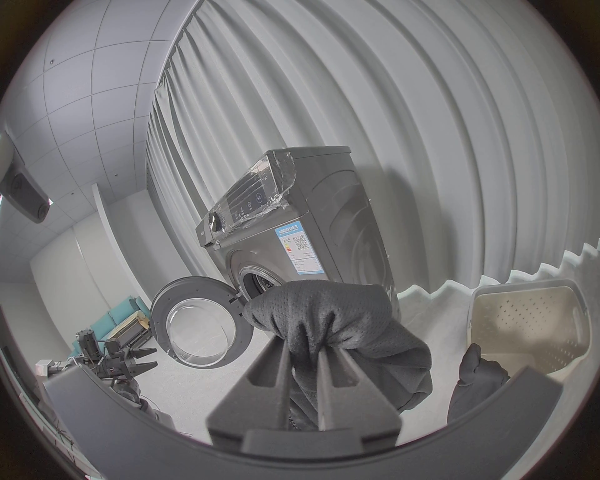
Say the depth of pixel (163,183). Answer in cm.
The depth is 171 cm.
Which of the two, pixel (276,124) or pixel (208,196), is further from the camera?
Pixel (208,196), it's more distant.
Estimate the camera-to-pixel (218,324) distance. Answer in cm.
Roughly 60 cm from the viewpoint.
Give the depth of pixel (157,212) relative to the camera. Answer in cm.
Maybe 323 cm.
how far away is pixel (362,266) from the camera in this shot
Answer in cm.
It's 41 cm away.
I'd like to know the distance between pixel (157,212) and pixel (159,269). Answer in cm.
Close to 143 cm.
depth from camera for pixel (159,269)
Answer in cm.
311 cm, roughly.
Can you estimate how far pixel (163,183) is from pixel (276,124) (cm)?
Looks like 192 cm.
